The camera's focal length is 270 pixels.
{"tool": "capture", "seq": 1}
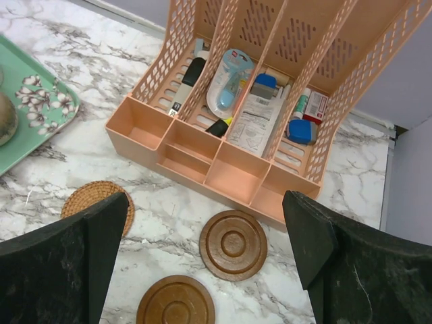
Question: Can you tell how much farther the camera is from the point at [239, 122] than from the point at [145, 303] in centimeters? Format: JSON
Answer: {"answer_cm": 13.2}

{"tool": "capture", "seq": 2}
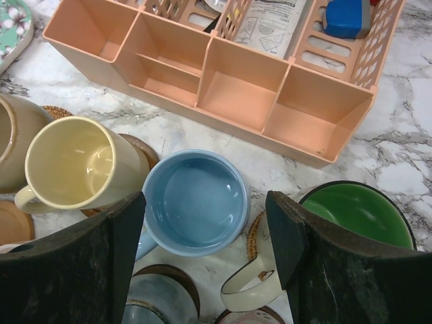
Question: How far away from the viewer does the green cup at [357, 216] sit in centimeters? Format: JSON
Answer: {"answer_cm": 24.2}

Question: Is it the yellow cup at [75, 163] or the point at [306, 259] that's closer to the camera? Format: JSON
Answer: {"answer": "point at [306, 259]"}

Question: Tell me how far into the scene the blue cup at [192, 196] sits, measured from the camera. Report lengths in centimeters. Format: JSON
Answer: {"answer_cm": 30.5}

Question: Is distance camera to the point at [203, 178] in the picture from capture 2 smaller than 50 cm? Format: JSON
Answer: {"answer": true}

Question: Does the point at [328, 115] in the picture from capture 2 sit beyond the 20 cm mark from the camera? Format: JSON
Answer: {"answer": true}

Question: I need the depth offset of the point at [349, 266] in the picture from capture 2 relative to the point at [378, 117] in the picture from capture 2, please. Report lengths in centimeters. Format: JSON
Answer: {"answer_cm": -26.8}

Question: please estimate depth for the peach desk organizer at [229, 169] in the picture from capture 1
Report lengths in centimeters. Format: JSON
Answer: {"answer_cm": 45.1}

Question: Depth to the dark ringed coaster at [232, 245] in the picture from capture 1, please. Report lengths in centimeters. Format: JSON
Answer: {"answer_cm": 42.2}

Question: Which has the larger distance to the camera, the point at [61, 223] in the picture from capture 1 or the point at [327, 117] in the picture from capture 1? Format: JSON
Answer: {"answer": "point at [327, 117] in the picture from capture 1"}

